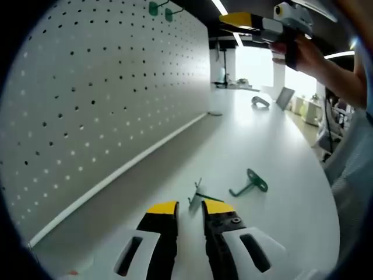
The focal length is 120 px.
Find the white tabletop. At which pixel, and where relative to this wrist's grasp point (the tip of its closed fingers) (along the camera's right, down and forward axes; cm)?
[274, 145], offset (20.5, -4.3, 11.9)

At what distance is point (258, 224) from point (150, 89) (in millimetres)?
266

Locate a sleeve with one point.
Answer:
(349,175)

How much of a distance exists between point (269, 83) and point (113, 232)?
18.446ft

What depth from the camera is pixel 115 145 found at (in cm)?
17.3

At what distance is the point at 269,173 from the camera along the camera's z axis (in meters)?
0.170

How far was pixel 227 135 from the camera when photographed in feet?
0.981

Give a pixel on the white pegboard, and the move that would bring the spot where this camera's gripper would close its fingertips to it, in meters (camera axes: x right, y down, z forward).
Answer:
(88,99), offset (-0.129, -0.107, -0.009)

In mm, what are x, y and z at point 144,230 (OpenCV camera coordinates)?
(-27, 55, 60)

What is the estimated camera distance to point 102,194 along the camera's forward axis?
0.143m

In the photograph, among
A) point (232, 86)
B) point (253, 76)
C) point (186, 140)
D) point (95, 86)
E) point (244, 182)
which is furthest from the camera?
point (253, 76)

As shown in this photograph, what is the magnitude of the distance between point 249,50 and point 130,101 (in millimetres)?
5702

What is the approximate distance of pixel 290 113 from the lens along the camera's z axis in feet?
11.327

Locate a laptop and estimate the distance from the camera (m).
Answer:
[285,98], 0.671 m

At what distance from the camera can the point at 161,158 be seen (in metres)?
0.226

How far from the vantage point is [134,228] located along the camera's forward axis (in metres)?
0.106

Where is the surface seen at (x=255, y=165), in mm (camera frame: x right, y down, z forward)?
(118, 39, 193)

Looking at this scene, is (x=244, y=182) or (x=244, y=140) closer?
(x=244, y=182)

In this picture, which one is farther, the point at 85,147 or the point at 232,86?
the point at 232,86

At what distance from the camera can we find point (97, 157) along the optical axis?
5.75 inches

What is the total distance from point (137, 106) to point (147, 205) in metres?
0.158
